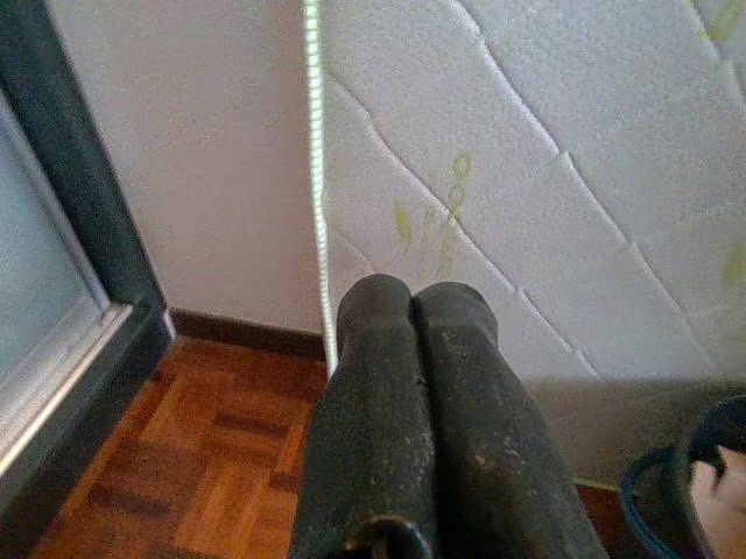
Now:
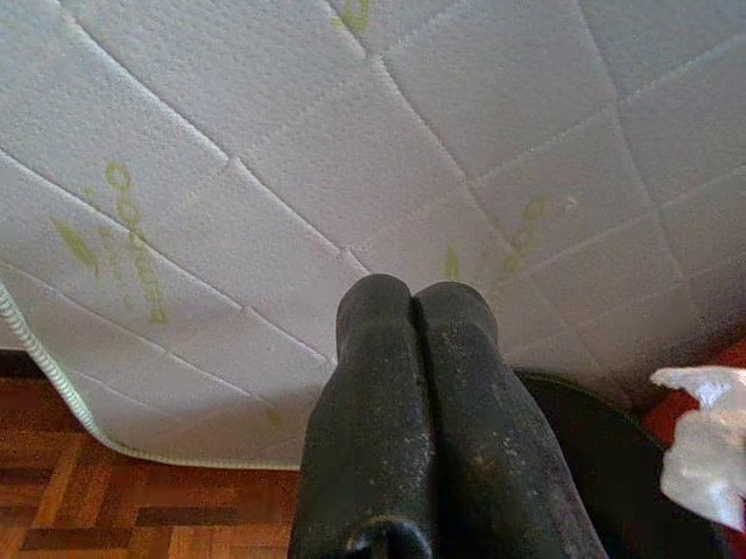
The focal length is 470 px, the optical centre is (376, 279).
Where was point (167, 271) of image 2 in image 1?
[464, 251]
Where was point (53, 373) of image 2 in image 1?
[330, 336]
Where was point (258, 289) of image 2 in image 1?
[536, 273]
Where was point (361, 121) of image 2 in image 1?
[693, 120]
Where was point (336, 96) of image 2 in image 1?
[677, 97]
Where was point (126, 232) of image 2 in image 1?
[446, 213]
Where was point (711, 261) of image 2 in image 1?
out of view
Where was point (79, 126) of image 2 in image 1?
[450, 123]
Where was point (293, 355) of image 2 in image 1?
[541, 343]
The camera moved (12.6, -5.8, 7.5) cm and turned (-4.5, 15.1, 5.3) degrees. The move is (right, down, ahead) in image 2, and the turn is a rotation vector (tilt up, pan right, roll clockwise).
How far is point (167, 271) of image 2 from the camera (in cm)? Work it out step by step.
Match in image 1: (464, 251)
Lens distortion: small
Without the rotation = (464, 251) rotated by (4.5, -15.1, -5.3) degrees = (335, 212)
Disparity in x = 335 - 167 = 168 px
Pixels from centre = 335 - 376 = -41 px
Depth = (focal length * move right - pixels from centre * move ahead) / disparity = (470 * 12.6 - (-41) * 7.5) / 168 = (5922 - (-307.5)) / 168 = 6229.5 / 168 = 37.1 cm
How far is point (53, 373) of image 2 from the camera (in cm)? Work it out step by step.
Match in image 1: (330, 336)
Lens distortion: small
Without the rotation = (330, 336) rotated by (4.5, -15.1, -5.3) degrees = (204, 311)
Disparity in x = 204 - 53 = 151 px
Pixels from centre = 204 - 376 = -172 px
Depth = (focal length * move right - pixels from centre * move ahead) / disparity = (470 * 12.6 - (-172) * 7.5) / 151 = (5922 - (-1290)) / 151 = 7212 / 151 = 47.8 cm
